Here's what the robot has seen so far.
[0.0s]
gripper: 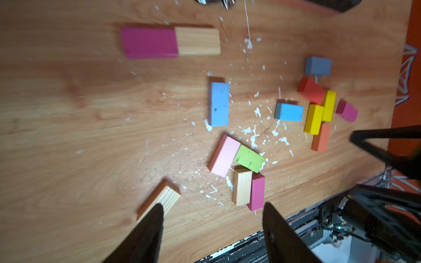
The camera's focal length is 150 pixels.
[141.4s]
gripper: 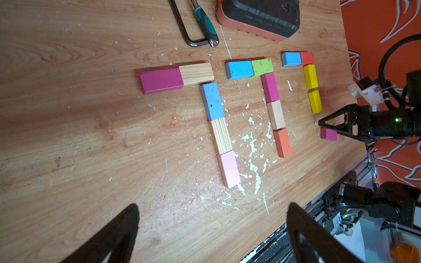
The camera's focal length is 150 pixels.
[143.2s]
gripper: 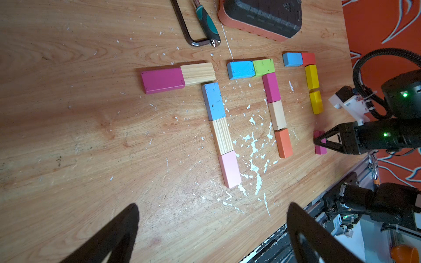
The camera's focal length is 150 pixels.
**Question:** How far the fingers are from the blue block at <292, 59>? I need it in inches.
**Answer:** roughly 15.6 inches

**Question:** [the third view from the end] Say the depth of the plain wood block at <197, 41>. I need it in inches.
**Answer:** roughly 7.6 inches

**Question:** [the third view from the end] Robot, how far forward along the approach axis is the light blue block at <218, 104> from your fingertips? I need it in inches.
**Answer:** roughly 5.8 inches

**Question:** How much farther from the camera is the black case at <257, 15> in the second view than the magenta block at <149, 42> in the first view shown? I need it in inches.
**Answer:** 4.0 inches

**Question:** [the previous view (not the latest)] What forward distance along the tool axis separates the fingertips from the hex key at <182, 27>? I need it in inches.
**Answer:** roughly 9.3 inches

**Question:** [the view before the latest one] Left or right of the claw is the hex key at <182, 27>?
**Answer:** left

